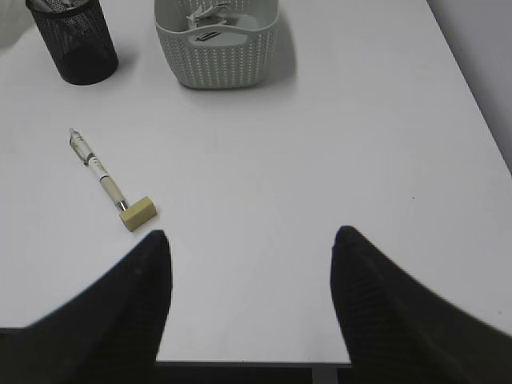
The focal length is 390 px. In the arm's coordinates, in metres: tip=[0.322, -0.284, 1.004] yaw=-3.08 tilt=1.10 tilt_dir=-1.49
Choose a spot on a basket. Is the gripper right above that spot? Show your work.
Basket: pixel (217, 48)
Spot straight below the gripper: below the picture
Gap right in the picture: about -0.040 m
Gap up in the picture: about 0.331 m
Picture right, in the arm's axes = (cos(yaw), sin(yaw)) = (cos(-3.08), sin(-3.08)) = (-0.998, -0.062)
Picture up, in the arm's axes = (-sin(yaw), cos(yaw)) = (0.062, -0.998)
Move = gap right * picture right + gap up * picture up = -0.040 * (-0.998, -0.062) + 0.331 * (0.062, -0.998) = (0.060, -0.328) m
Target = tip + move = (0.322, -0.284) + (0.060, -0.328) = (0.382, -0.612) m
Length of the move = sqrt(0.060^2 + (-0.328)^2) = 0.333 m
Lined up (within 0.02 m)? 0.333 >= 0.02, so no
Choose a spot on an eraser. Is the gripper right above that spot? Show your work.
Eraser: pixel (138, 213)
Spot straight below the gripper: below the picture
Gap right in the picture: about -0.111 m
Gap up in the picture: about 0.151 m
Picture right, in the arm's axes = (cos(yaw), sin(yaw)) = (cos(-3.08), sin(-3.08)) = (-0.998, -0.062)
Picture up, in the arm's axes = (-sin(yaw), cos(yaw)) = (0.062, -0.998)
Move = gap right * picture right + gap up * picture up = -0.111 * (-0.998, -0.062) + 0.151 * (0.062, -0.998) = (0.120, -0.144) m
Target = tip + move = (0.322, -0.284) + (0.120, -0.144) = (0.442, -0.428) m
Length of the move = sqrt(0.120^2 + (-0.144)^2) = 0.187 m
Lined up (within 0.02 m)? 0.187 >= 0.02, so no
